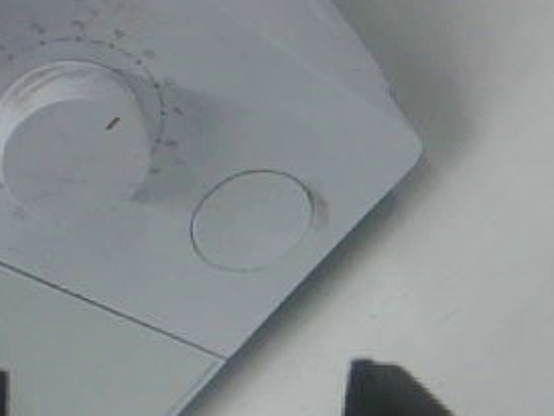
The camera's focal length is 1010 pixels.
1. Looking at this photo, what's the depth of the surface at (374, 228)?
31.8 centimeters
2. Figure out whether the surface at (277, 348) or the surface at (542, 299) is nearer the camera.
The surface at (542, 299)
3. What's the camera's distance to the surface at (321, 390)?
30.8 centimeters
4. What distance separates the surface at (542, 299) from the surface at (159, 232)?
10.0 centimeters
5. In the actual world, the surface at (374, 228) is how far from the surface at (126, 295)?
8.1 centimeters
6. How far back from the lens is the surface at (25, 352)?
29.3 centimeters
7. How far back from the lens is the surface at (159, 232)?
27.8 centimeters
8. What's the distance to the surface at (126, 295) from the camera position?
28.9 centimeters
